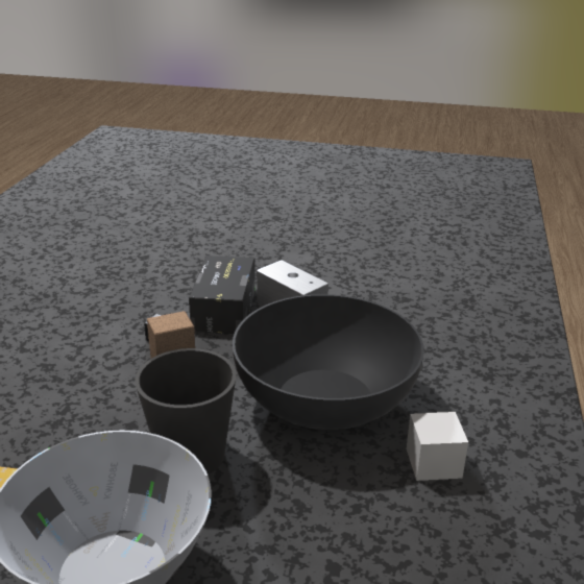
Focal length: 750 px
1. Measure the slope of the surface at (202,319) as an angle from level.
90 degrees
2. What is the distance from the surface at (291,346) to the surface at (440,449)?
192 mm
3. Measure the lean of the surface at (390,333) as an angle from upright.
19 degrees
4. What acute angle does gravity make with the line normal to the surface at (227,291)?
0 degrees
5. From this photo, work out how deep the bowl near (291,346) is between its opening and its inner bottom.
60 mm
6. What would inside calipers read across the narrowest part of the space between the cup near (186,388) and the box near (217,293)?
151 mm
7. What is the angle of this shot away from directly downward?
61 degrees
